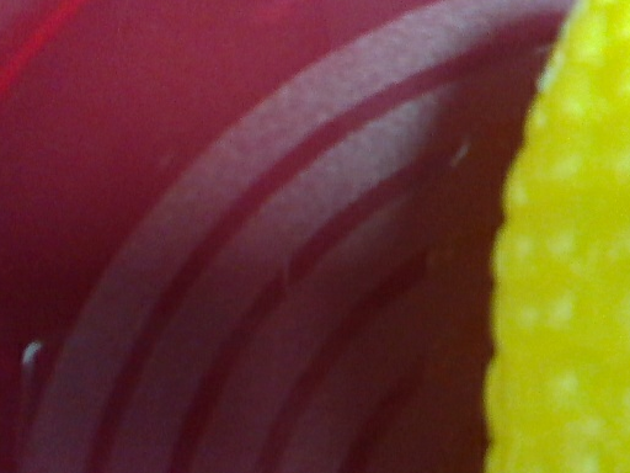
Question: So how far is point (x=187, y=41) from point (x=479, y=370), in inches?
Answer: 1.6 inches

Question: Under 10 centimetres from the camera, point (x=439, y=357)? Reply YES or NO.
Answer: YES

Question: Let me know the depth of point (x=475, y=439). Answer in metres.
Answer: 0.067 metres

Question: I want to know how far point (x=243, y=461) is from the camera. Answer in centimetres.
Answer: 6.7 centimetres

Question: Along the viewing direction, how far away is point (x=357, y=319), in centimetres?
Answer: 6.7 centimetres

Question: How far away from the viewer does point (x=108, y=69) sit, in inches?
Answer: 2.7 inches

